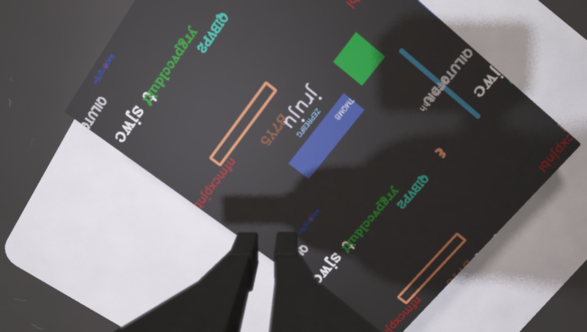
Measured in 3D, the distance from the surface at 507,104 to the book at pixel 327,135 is 4 in.
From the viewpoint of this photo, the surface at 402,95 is 7 in away.
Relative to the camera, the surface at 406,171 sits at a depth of 7 in.
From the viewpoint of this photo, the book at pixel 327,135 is 7 in away.
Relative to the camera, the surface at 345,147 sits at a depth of 7 in.
